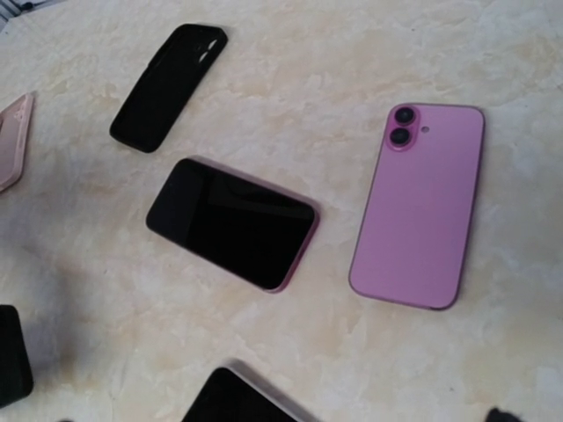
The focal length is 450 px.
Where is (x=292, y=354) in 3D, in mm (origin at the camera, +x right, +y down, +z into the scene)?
(10, 96, 293)

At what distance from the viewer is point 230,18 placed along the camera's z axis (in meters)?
0.462

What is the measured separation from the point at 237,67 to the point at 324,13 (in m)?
0.098

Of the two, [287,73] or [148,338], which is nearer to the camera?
[148,338]

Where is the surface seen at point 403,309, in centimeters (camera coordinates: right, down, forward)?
(8.0, 6.2, 27.5)

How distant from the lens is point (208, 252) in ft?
1.129

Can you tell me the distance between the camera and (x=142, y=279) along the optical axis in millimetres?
370

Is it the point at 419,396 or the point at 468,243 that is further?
the point at 468,243

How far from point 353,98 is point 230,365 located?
226mm

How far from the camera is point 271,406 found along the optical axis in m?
0.275

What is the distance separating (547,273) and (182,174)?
29.0cm

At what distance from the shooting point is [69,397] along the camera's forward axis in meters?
0.353

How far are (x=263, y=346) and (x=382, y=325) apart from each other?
0.274ft

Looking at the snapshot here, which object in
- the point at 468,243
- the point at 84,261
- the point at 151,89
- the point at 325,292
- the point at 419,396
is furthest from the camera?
the point at 151,89

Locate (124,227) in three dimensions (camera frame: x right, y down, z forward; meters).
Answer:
(-0.141, 0.015, 0.402)

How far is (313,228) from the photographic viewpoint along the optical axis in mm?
322

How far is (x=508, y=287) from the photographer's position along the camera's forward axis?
25.3 cm

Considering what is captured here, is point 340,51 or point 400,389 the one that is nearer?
point 400,389

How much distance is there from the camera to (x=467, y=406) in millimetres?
237

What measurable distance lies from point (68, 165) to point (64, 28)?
294mm

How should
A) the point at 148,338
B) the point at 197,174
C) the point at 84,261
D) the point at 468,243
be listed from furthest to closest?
1. the point at 84,261
2. the point at 197,174
3. the point at 148,338
4. the point at 468,243

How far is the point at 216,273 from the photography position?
34.2 centimetres

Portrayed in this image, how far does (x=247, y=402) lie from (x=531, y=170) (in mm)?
243
